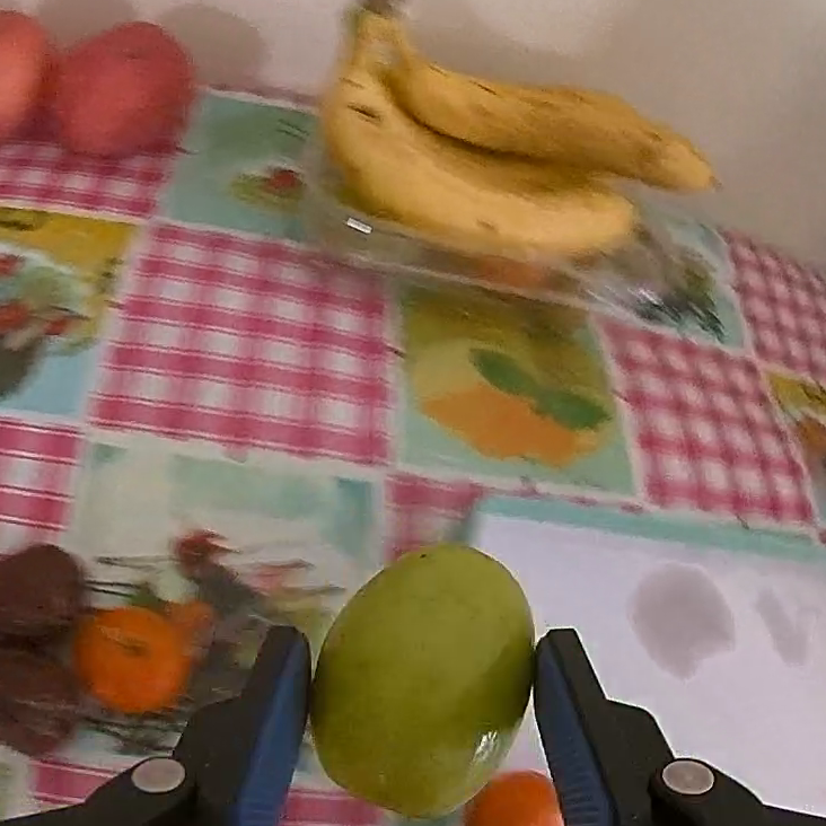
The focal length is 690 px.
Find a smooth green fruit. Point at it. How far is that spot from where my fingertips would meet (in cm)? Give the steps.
Where the fingertips would meet: pixel (412, 642), depth ≈ 13.1 cm
Smooth green fruit: pixel (423, 678), depth ≈ 10.5 cm
Forward = object depth - fingertip depth = 10.5 - 13.1 = -2.6 cm
Right of the fingertips ≈ 0.2 cm
Down from the fingertips ≈ -0.1 cm
Straight-line distance = √(forward² + right² + down²) = √((-2.6)² + 0.2² + (-0.1)²) = 2.6 cm
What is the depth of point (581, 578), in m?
0.28
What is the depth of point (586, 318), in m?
0.37
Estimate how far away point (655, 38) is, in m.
0.35
